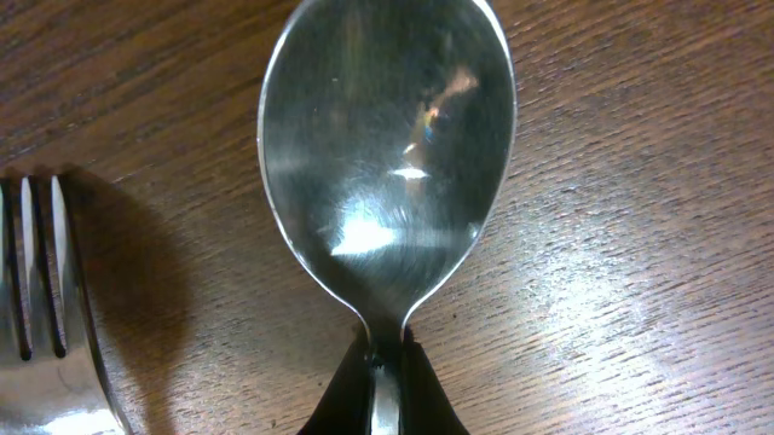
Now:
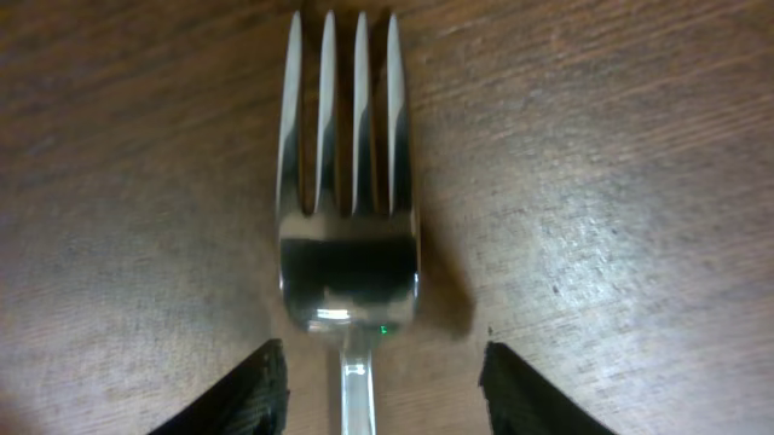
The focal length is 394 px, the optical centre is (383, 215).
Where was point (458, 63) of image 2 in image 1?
[137, 205]
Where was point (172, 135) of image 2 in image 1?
out of view
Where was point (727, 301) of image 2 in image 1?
[503, 380]
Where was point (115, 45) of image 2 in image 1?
out of view
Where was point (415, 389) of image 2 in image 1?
out of view
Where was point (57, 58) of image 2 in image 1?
out of view
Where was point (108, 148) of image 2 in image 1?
out of view
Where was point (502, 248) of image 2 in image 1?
[251, 354]
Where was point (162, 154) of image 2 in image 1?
out of view
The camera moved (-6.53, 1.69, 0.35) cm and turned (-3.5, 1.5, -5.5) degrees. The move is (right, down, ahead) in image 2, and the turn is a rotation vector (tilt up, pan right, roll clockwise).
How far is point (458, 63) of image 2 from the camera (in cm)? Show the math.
Same point in image 1: (137, 205)
Lens distortion: small
With the camera's turn undone = (137, 205) rotated by (3.5, -1.5, 5.5) degrees = (124, 156)
Shift in x = 124 - 458 = -334 px
Pixels from centre = 124 - 383 = -259 px
Depth = (focal length * move right - pixels from centre * move ahead) / shift = (394 * (-6.53) - (-259) * 0.35) / (-334) = (-2572.82 - (-90.65)) / (-334) = -2482.17 / (-334) = 7.4 cm
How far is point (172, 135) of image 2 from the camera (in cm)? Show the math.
Same point in image 1: out of view, so can't triangulate
Depth ≈ 7.8 cm
